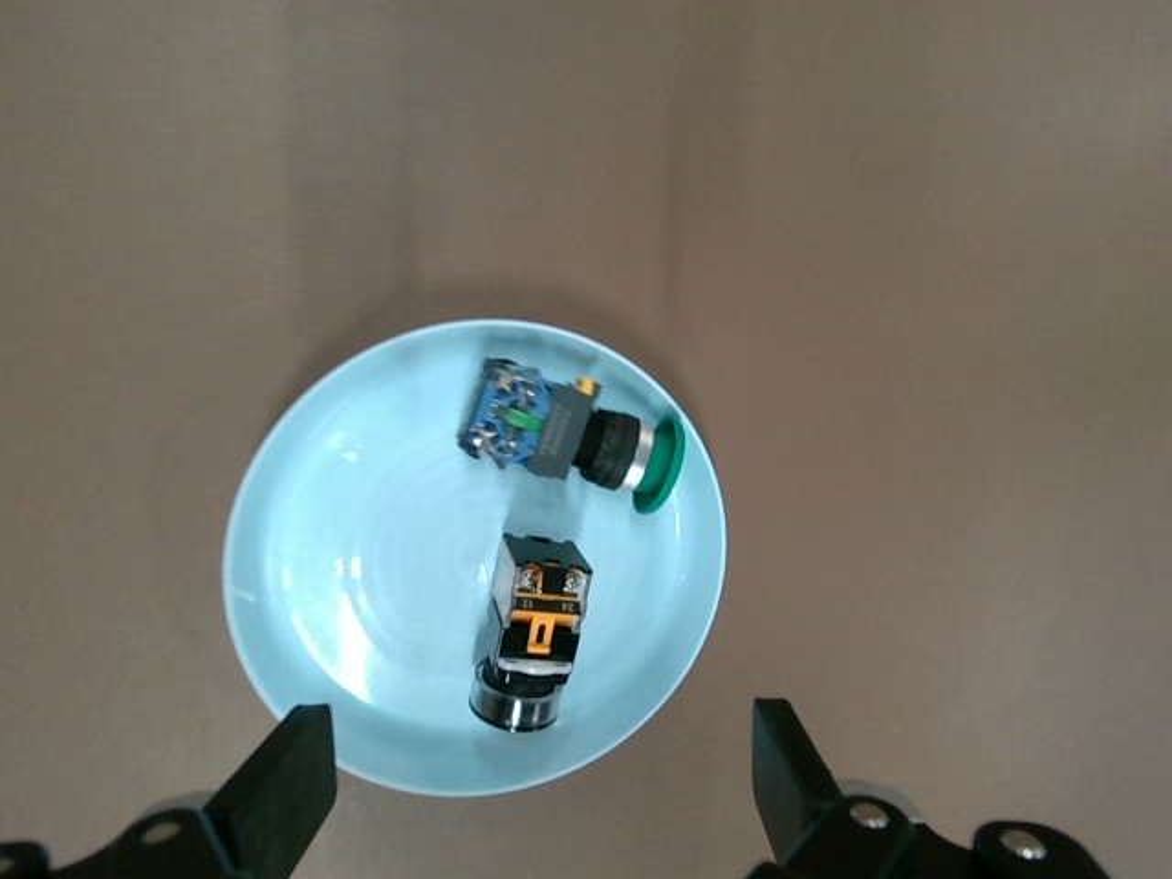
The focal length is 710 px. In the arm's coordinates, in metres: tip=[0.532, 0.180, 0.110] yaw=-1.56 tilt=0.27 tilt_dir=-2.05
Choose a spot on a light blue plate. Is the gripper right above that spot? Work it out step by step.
Light blue plate: at (350, 586)
Going straight down, the gripper lands at: (498, 563)
Offset right in the picture ≈ -0.054 m
Offset up in the picture ≈ -0.010 m
Picture right, in the arm's axes = (cos(yaw), sin(yaw)) = (cos(-1.56), sin(-1.56)) = (0.011, -1.000)
Picture up, in the arm's axes = (-sin(yaw), cos(yaw)) = (1.000, 0.011)
Move = offset right × picture right + offset up × picture up = -0.054 × (0.011, -1.000) + (-0.010) × (1.000, 0.011) = (-0.011, 0.054) m
New position = tip + move = (0.532, 0.180) + (-0.011, 0.054) = (0.521, 0.234) m
Length of the move = √((-0.011)² + 0.054²) = 0.055 m
Lined up (within 0.02 m)? 0.055 ≥ 0.02, so no
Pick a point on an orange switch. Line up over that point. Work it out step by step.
Orange switch: at (544, 621)
Going straight down, the gripper lands at: (498, 563)
Offset right in the picture ≈ 0.014 m
Offset up in the picture ≈ -0.017 m
Picture right, in the arm's axes = (cos(yaw), sin(yaw)) = (cos(-1.56), sin(-1.56)) = (0.011, -1.000)
Picture up, in the arm's axes = (-sin(yaw), cos(yaw)) = (1.000, 0.011)
Move = offset right × picture right + offset up × picture up = 0.014 × (0.011, -1.000) + (-0.017) × (1.000, 0.011) = (-0.017, -0.014) m
New position = tip + move = (0.532, 0.180) + (-0.017, -0.014) = (0.515, 0.166) m
Length of the move = √((-0.017)² + (-0.014)²) = 0.022 m
Lined up before the move (within 0.02 m)? 0.022 ≥ 0.02, so no
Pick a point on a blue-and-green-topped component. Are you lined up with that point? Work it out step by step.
Blue-and-green-topped component: at (531, 427)
Going straight down, the gripper lands at: (498, 563)
Offset right in the picture ≈ 0.014 m
Offset up in the picture ≈ 0.051 m
Picture right, in the arm's axes = (cos(yaw), sin(yaw)) = (cos(-1.56), sin(-1.56)) = (0.011, -1.000)
Picture up, in the arm's axes = (-sin(yaw), cos(yaw)) = (1.000, 0.011)
Move = offset right × picture right + offset up × picture up = 0.014 × (0.011, -1.000) + 0.051 × (1.000, 0.011) = (0.051, -0.013) m
New position = tip + move = (0.532, 0.180) + (0.051, -0.013) = (0.583, 0.167) m
Length of the move = √(0.051² + (-0.013)²) = 0.053 m
Lined up (within 0.02 m)? 0.053 ≥ 0.02, so no
